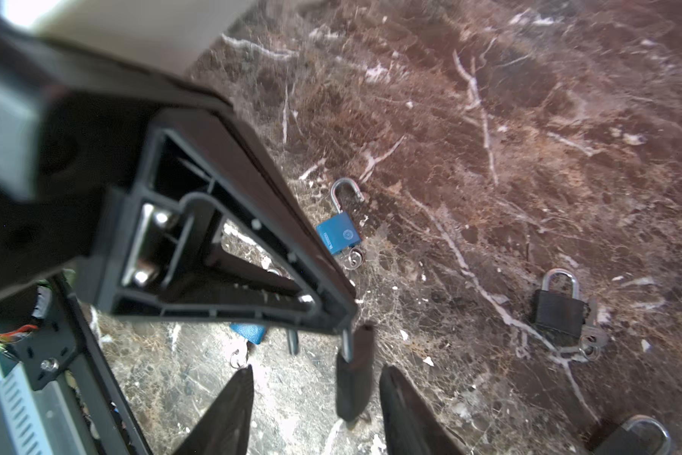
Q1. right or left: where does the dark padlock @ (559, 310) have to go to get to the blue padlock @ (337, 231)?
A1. Left.

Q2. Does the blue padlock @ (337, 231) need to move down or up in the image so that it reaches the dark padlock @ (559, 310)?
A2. Down.

